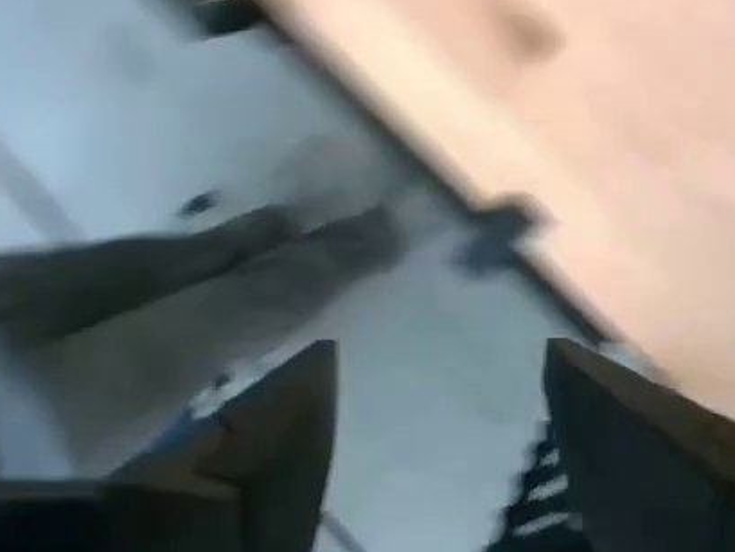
- Estimate the distance from the camera to the spot at pixel x=554, y=146. Report lengths in mm. Number only.
= 303
- In this image, is the spot at pixel x=318, y=69 over 510 millimetres away from the camera? (Y/N)
= N
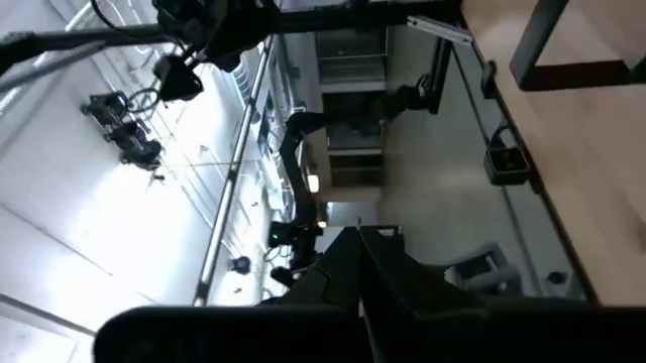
- Estimate the distance from the camera to the spot at pixel x=83, y=145. Report lengths in mm. Number only.
= 2462
- In this image, is the spot at pixel x=564, y=31 over 800 millimetres away from the camera? (Y/N)
= N
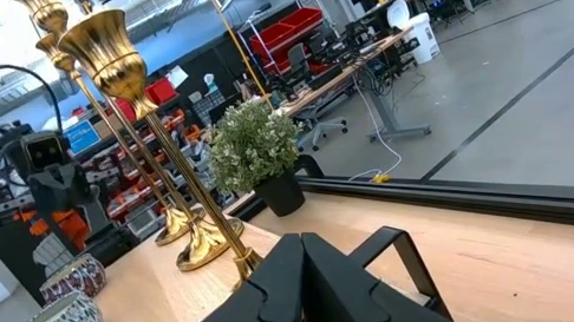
- Estimate the distance from the camera to the spot at pixel x=184, y=124. Report lengths in mm. Number only.
= 2477
- In this image, is the spot at pixel x=86, y=317 over 700 millimetres away from the camera? (Y/N)
= N
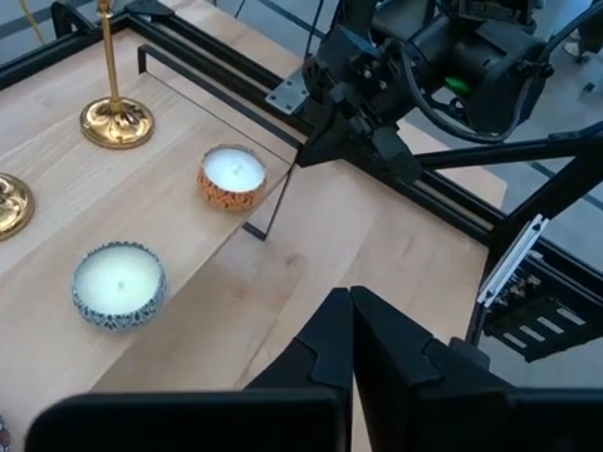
- Estimate the distance from the camera to the spot at pixel x=510, y=381. Report lengths in mm. Number only.
= 1522
- In this image, is the spot at pixel x=230, y=24 over 1000 millimetres away from the camera? (Y/N)
= N
